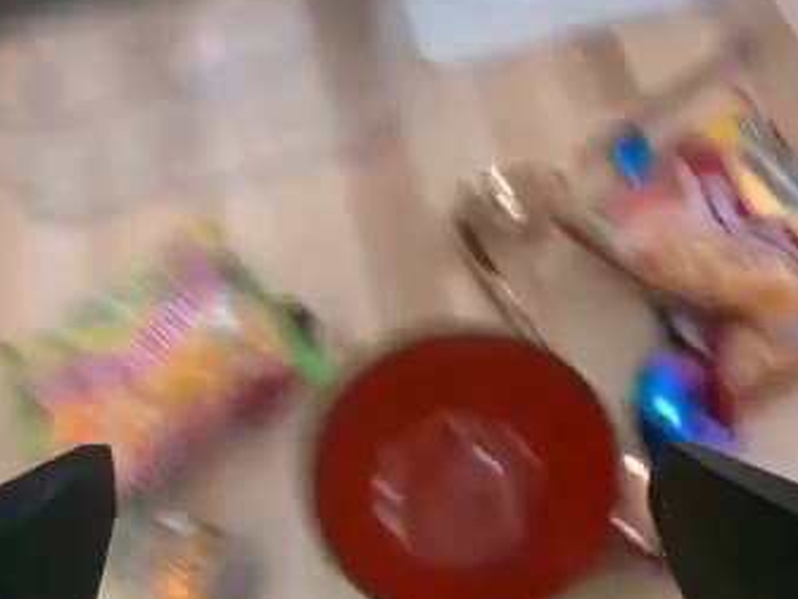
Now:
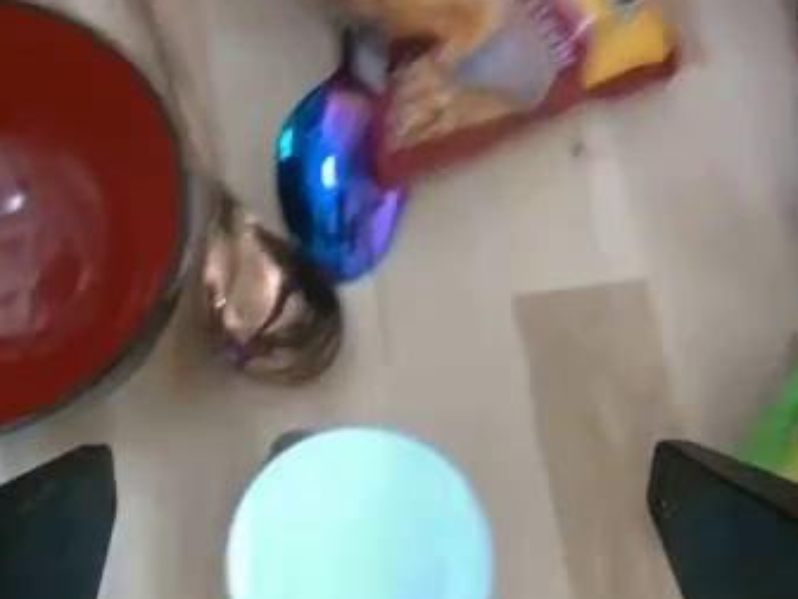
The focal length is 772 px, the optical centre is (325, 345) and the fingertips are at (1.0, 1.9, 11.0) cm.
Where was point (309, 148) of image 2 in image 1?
[657, 397]
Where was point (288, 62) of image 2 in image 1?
[620, 333]
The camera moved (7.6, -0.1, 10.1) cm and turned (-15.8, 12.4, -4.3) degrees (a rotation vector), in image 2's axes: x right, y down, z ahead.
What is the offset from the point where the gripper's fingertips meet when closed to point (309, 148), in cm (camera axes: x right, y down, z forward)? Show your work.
Same point in image 1: (657, 397)
Lens distortion: small
Without the rotation = (657, 397) rotated by (15.8, -12.4, 4.3) degrees = (479, 202)
Disparity in x = 479 - 309 = 170 px
Pixels from centre = 479 - 325 = 154 px
Depth = (focal length * move right - pixels from centre * move ahead) / disparity = (772 * 7.6 - 154 * 10.1) / 170 = (5867.2 - 1555.4) / 170 = 4311.8 / 170 = 25.4 cm
Right of the camera = (x - centre x) * depth / focal length = (309 - 325) * 25.4 / 772 = -0.5 cm
Down from the camera = (y - centre y) * depth / focal length = (148 - 345) * 25.4 / 772 = -6.5 cm
From the fingertips = (right, down, depth) - fingertips = (-0.5, -6.5, 25.4) - (1.0, 1.9, 11.0) = (-1.5, -8.4, 14.4) cm
If I closed now, would that point be between the fingertips? no
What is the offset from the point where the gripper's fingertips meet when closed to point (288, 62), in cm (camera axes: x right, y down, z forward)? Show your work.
Same point in image 1: (620, 333)
Lens distortion: small
Without the rotation = (620, 333) rotated by (15.8, -12.4, 4.3) degrees = (455, 136)
Disparity in x = 455 - 288 = 167 px
Pixels from centre = 455 - 325 = 130 px
Depth = (focal length * move right - pixels from centre * move ahead) / disparity = (772 * 7.6 - 130 * 10.1) / 167 = (5867.2 - 1313) / 167 = 4554.2 / 167 = 27.3 cm
Right of the camera = (x - centre x) * depth / focal length = (288 - 325) * 27.3 / 772 = -1.3 cm
Down from the camera = (y - centre y) * depth / focal length = (62 - 345) * 27.3 / 772 = -10.0 cm
From the fingertips = (right, down, depth) - fingertips = (-1.3, -10.0, 27.3) - (1.0, 1.9, 11.0) = (-2.3, -11.9, 16.3) cm
If I closed now, would that point be between the fingertips? no
